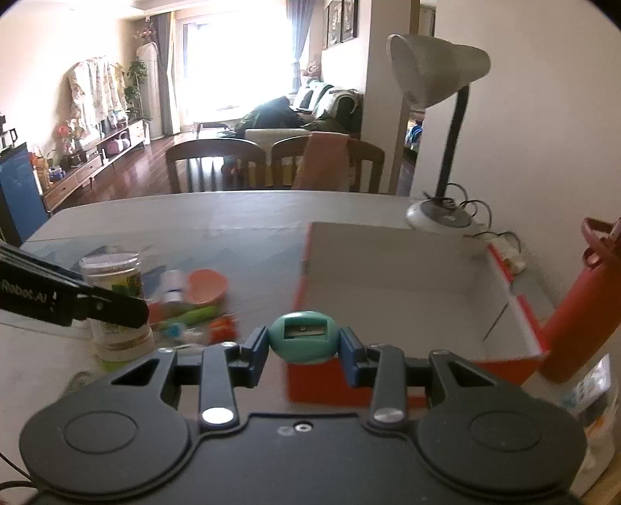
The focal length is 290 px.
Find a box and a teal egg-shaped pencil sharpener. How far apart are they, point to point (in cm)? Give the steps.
Box: at (417, 291), depth ≈ 42.3 cm
Teal egg-shaped pencil sharpener: at (300, 337), depth ≈ 13.3 cm
Gap across the image ≈ 17.5 cm
Depth gap = 42.3 − 13.3 = 29.0 cm
Total distance = √(gap across the image² + depth gap²) = √(17.5² + 29.0²) = 33.9 cm
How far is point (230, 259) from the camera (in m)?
0.478
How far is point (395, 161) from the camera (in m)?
2.036
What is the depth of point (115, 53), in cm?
242.2
